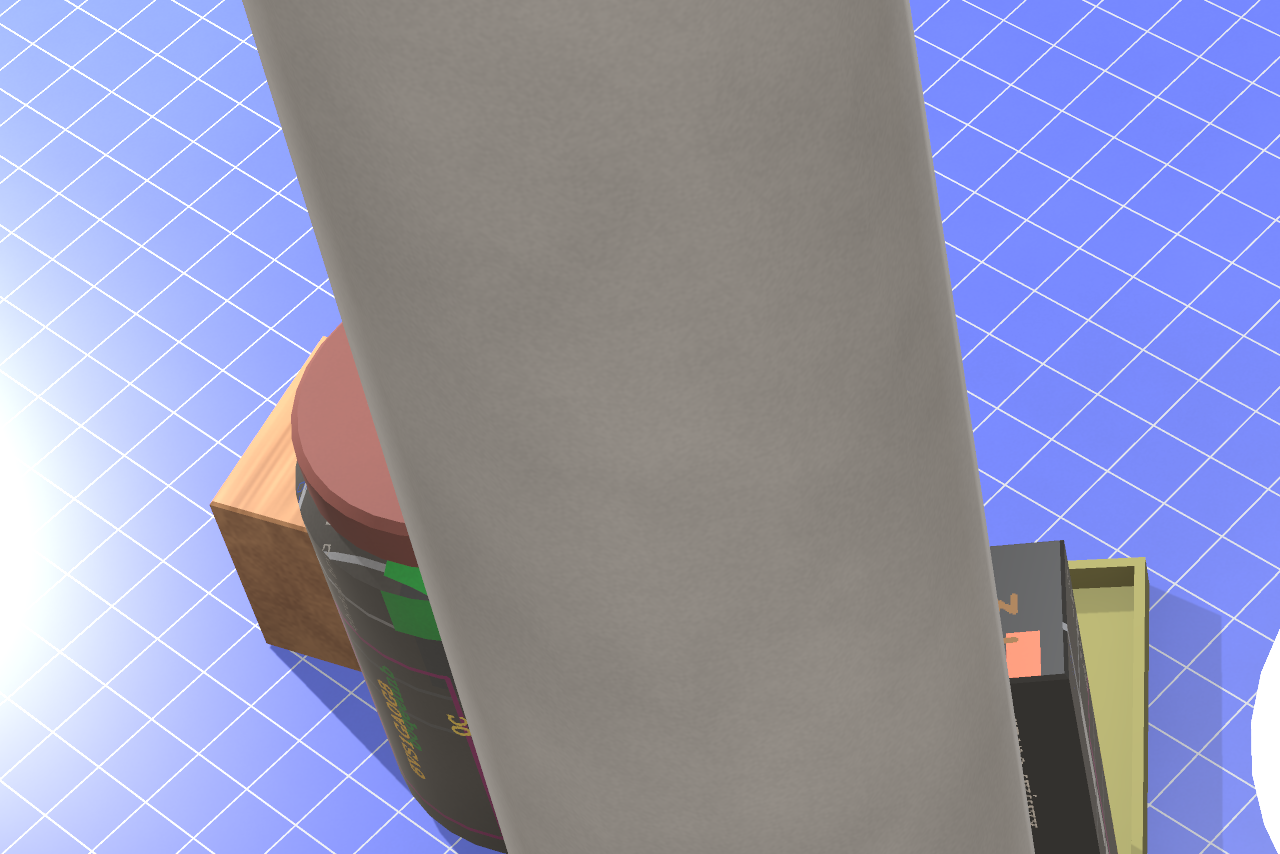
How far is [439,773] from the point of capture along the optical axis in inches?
38.07

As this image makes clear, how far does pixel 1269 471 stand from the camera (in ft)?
3.354

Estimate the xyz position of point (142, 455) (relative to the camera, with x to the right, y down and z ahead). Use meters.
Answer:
(-0.132, 0.008, 1.097)

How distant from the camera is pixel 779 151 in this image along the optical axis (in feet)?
1.576

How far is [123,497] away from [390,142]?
0.624 metres

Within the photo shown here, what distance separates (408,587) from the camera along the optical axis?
90.9 centimetres

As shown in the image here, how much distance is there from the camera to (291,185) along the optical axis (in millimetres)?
1154

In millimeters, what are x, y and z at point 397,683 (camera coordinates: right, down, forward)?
(-55, 59, 944)

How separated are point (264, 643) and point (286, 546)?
0.052 m

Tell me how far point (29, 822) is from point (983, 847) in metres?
0.467

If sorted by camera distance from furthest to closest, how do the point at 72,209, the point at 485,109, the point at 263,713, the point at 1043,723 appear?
the point at 72,209
the point at 263,713
the point at 1043,723
the point at 485,109

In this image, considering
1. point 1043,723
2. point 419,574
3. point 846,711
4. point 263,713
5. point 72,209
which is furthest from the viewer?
point 72,209

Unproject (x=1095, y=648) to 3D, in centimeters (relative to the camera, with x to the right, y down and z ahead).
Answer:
(11.0, 5.3, 99.3)

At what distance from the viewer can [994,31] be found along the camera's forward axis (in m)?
1.142

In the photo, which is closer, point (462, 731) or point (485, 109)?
point (485, 109)

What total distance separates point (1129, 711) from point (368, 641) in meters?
0.183

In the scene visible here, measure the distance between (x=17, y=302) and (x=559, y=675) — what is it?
0.621m

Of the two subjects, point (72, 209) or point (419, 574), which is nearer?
point (419, 574)

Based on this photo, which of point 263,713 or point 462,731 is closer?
point 462,731

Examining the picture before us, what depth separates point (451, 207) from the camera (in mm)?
479

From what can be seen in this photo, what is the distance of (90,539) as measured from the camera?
3.545 feet

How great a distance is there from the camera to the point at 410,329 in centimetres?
50.5

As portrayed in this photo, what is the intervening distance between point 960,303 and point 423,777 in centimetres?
20.4
